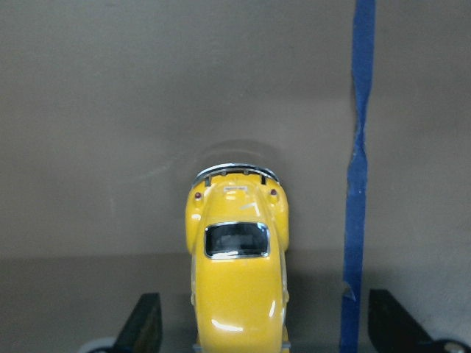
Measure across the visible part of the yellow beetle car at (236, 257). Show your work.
Actual span ≈ 3.8 cm
Endpoints: (192, 258), (284, 257)
Apparent span = √((284 − 192)² + (258 − 257)²) = 92 px
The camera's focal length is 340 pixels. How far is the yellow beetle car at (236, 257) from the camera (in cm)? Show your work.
Distance from the camera = focal length × actual span / apparent span = 340 × 3.8 / 92 = 14.0 cm
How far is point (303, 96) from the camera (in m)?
0.162
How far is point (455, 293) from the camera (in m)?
0.183
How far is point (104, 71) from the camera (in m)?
0.160
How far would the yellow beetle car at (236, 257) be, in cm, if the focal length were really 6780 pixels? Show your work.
Distance from the camera = focal length × actual span / apparent span = 6780 × 3.8 / 92 = 280.0 cm
